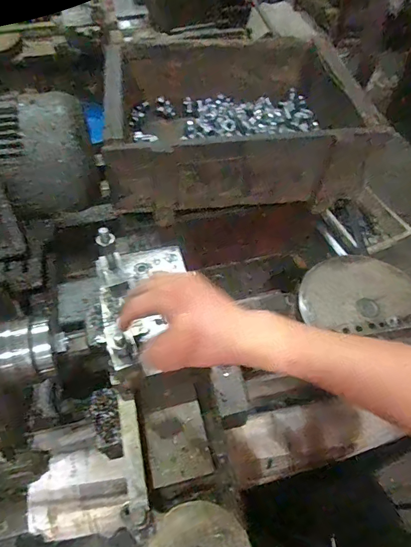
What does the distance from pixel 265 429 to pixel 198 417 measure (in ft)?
0.54

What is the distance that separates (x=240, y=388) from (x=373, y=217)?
0.55 m

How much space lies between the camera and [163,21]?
1.16 metres

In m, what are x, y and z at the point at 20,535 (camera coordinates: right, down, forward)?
(-0.248, 0.352, 0.529)

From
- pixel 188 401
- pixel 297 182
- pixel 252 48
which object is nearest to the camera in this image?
pixel 188 401

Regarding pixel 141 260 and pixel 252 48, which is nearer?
pixel 141 260

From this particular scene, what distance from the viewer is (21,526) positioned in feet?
1.73

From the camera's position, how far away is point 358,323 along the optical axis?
0.54 m

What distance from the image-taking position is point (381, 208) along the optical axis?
32.63 inches

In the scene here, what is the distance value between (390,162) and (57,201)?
2.132ft

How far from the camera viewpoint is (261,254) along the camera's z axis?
76.2 cm

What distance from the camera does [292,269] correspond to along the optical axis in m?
0.77

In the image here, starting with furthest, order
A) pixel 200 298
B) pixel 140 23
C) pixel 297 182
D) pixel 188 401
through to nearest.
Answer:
pixel 140 23
pixel 297 182
pixel 188 401
pixel 200 298

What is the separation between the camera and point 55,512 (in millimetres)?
523

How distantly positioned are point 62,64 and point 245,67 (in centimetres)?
58.0

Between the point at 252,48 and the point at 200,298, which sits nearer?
the point at 200,298

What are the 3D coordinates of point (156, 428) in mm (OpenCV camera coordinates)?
(-55, 173, 441)

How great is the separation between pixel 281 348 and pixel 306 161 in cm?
33.9

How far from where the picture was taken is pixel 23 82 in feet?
3.48

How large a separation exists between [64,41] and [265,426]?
1054 millimetres

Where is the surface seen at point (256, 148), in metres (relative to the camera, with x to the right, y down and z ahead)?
(0.074, -0.182, 0.574)

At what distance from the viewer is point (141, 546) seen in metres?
0.37
